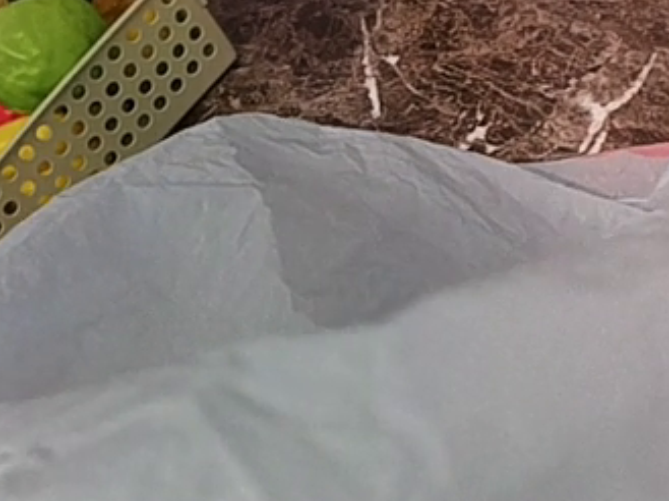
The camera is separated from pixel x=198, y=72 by 409 mm.
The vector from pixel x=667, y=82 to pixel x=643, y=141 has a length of 36 mm.
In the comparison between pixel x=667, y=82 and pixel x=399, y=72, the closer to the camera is pixel x=667, y=82.
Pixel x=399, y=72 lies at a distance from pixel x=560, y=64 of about 86 mm.
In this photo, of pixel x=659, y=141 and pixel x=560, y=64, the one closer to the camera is pixel x=659, y=141.
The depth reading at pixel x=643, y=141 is 283 mm.
